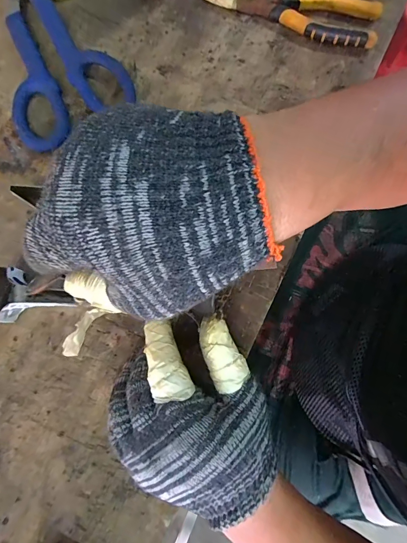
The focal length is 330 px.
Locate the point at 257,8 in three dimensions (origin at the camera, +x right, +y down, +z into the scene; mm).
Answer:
(57, -279, 331)

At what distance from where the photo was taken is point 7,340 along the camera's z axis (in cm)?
29.7

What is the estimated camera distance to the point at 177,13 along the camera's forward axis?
13.86 inches

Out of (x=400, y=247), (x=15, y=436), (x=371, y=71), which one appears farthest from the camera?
(x=400, y=247)

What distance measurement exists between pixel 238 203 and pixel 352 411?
312 mm

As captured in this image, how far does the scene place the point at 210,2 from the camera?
1.135 ft

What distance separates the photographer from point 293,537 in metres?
0.226

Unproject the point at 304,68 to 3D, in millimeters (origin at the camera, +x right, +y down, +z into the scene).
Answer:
(105, -211, 324)

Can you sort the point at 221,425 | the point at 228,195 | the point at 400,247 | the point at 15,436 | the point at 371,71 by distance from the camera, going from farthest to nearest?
the point at 400,247 → the point at 371,71 → the point at 15,436 → the point at 221,425 → the point at 228,195

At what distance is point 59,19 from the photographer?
0.346 m

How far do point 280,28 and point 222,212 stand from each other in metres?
0.325

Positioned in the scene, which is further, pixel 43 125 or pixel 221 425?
pixel 43 125

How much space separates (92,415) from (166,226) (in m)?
0.225

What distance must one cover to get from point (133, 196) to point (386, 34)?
0.366 metres

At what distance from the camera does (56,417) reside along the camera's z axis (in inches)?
11.16

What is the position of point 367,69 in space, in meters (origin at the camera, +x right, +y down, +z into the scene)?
(0.172, -0.211, 0.323)

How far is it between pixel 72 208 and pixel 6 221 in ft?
0.799

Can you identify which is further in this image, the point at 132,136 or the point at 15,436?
the point at 15,436

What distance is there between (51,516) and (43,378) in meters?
0.102

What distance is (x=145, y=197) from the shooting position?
11.8 centimetres

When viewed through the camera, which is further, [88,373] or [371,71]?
[371,71]

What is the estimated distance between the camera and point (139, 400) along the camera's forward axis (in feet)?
0.727

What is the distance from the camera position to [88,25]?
0.359 metres
